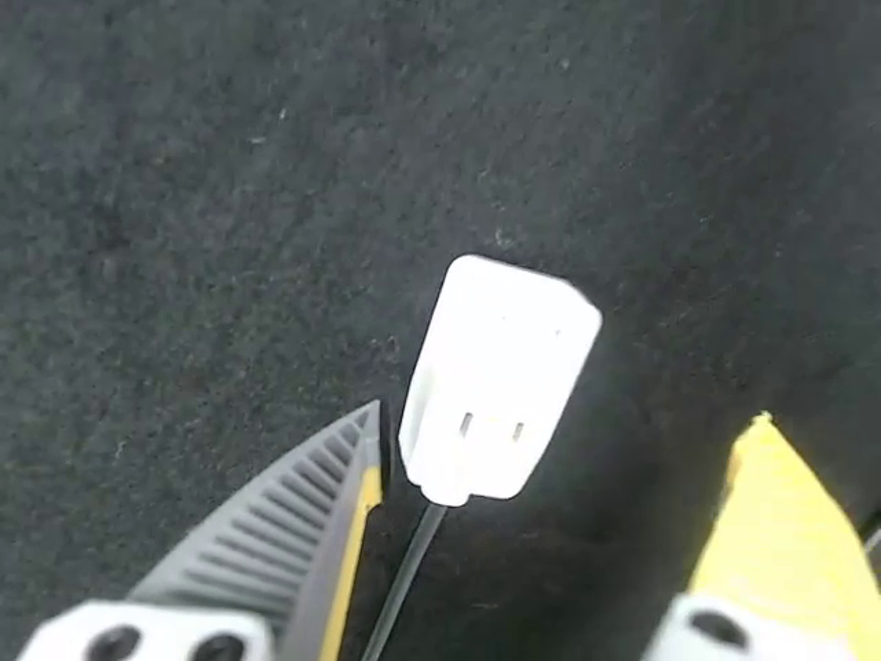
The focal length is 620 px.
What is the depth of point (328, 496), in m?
0.103
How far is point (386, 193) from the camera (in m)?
0.131
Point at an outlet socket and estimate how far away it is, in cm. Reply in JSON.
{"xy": [499, 379], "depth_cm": 12.6}
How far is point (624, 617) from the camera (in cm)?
18.0
